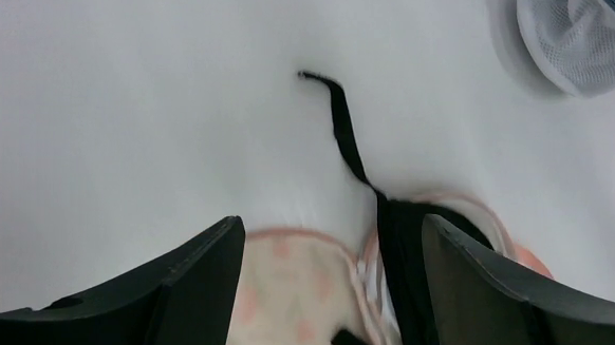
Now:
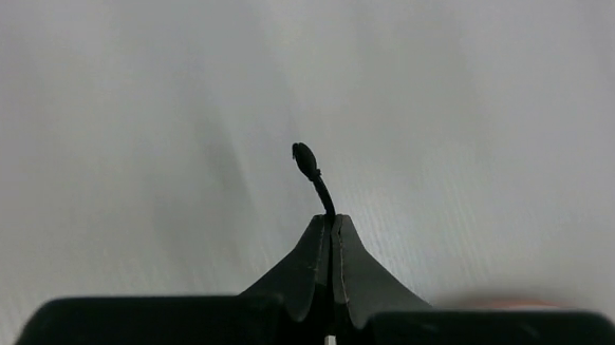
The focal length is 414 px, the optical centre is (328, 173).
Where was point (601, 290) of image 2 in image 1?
[484, 189]
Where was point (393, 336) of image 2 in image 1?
on the gripper
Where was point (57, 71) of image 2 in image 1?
[182, 68]
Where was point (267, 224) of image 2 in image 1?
[305, 154]
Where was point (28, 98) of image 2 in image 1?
[168, 85]
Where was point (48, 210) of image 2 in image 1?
[186, 149]
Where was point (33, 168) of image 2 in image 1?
[176, 125]
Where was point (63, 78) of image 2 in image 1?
[186, 73]
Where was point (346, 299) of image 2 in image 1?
on the gripper
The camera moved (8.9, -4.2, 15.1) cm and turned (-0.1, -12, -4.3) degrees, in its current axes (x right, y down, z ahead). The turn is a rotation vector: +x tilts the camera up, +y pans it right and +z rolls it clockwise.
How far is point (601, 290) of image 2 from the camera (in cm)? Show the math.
In image 1: (484, 189)
Lens distortion: small
Without the rotation = (484, 189) rotated by (0.1, 12, 4.3) degrees = (591, 206)
Disparity in y = 206 − 290 = -84 px
Pixels from centre = 206 − 173 = 33 px
Depth = (focal length × move down − pixels from centre × move ahead) ÷ disparity = (414 × (-4.2) − 33 × 15.1) ÷ (-84) = (-1738.8 − 498.3) ÷ (-84) = -2237.1 ÷ (-84) = 26.6 cm
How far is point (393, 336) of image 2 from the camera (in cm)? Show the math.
In image 1: it moves with the camera, so can't triangulate
Depth by eye ≈ 3.2 cm
